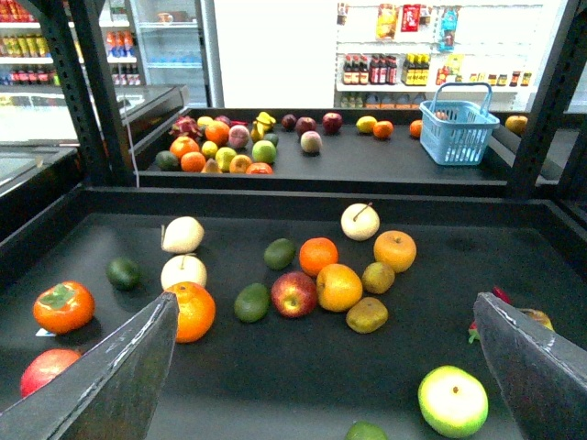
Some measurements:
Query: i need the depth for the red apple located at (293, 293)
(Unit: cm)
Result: 63.0 centimeters or so.
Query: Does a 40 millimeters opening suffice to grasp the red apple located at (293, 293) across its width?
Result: no
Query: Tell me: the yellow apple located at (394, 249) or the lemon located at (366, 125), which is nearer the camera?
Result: The yellow apple is closest.
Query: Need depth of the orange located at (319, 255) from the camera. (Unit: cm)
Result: Depth: 72.6 centimeters.
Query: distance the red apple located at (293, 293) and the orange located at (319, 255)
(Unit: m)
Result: They're about 0.123 meters apart.
